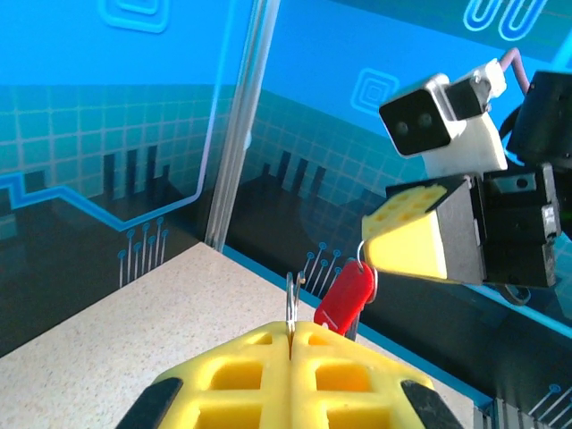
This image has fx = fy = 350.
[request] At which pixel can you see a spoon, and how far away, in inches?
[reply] I don't see the spoon anywhere in the frame.
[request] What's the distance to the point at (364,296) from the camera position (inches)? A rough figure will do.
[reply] 7 in
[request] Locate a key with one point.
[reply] (344,297)
